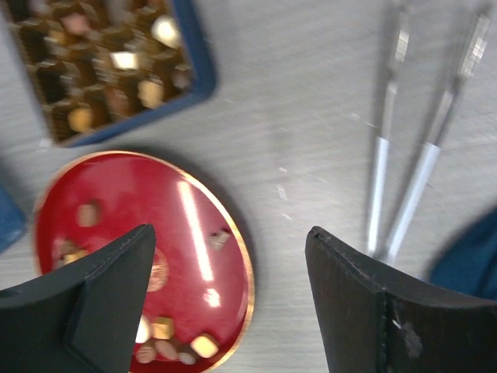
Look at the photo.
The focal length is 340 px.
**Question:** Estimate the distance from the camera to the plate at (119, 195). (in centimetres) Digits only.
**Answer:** 41.4

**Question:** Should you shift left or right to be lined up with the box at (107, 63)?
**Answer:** left

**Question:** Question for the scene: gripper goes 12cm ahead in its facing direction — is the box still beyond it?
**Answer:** Yes.

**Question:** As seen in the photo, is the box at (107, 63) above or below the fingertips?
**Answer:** Above.

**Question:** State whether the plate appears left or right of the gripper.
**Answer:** left

